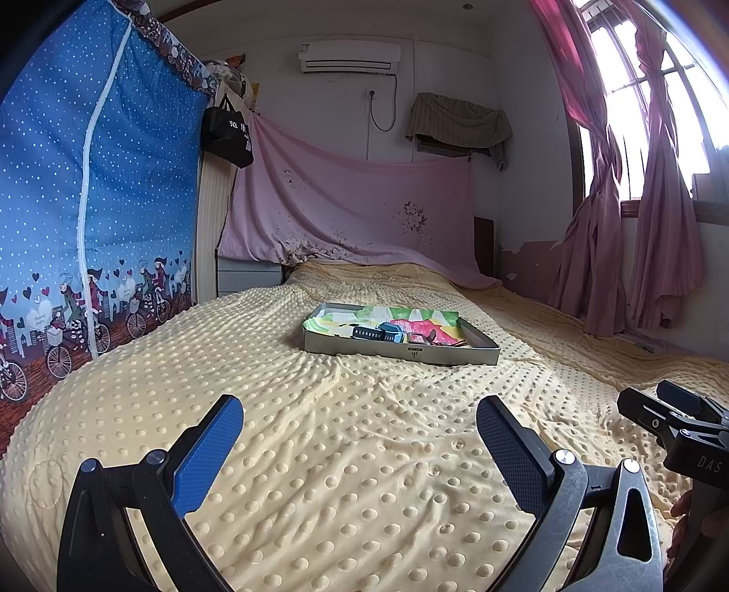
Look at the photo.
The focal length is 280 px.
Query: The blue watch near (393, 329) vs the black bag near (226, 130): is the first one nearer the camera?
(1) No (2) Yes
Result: 2
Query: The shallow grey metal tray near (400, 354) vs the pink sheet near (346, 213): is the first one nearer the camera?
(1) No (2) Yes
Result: 2
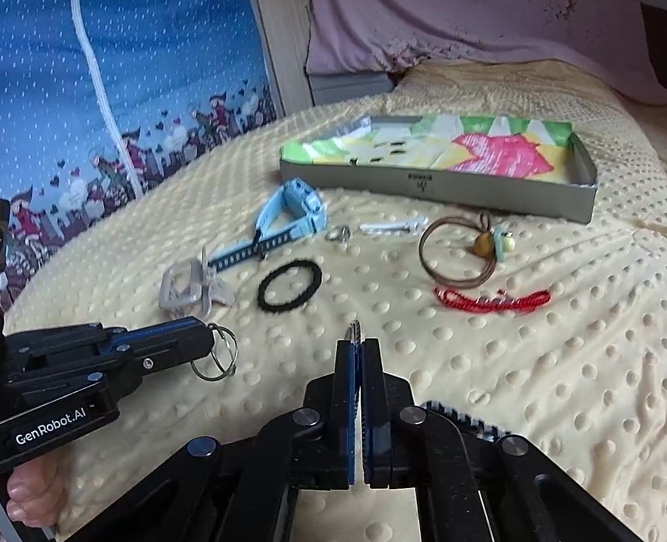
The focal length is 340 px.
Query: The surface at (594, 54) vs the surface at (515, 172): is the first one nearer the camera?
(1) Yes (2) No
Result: 2
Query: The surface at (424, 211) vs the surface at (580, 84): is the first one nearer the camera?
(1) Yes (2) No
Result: 1
